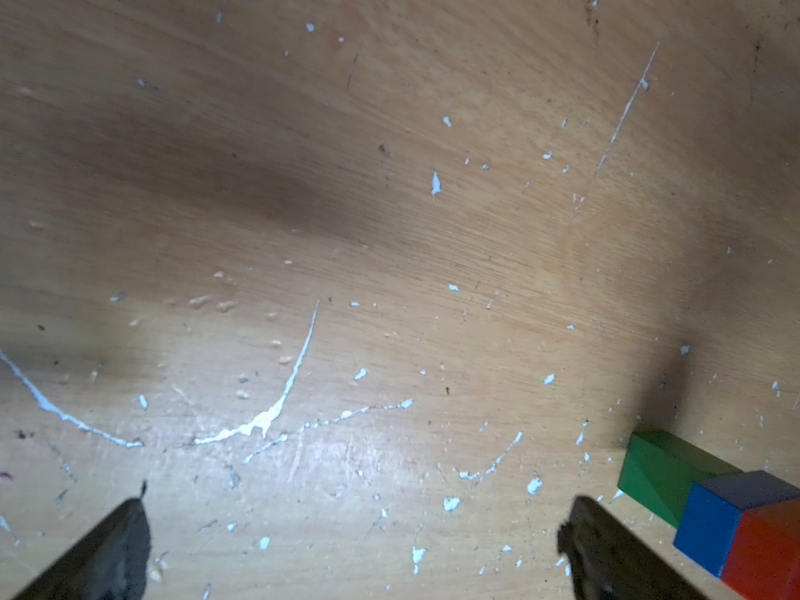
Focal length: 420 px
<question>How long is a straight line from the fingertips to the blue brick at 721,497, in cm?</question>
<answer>about 19.1 centimeters</answer>
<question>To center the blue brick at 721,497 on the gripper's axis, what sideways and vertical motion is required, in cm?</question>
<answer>16.4 centimeters to the right, 7.6 centimeters down</answer>
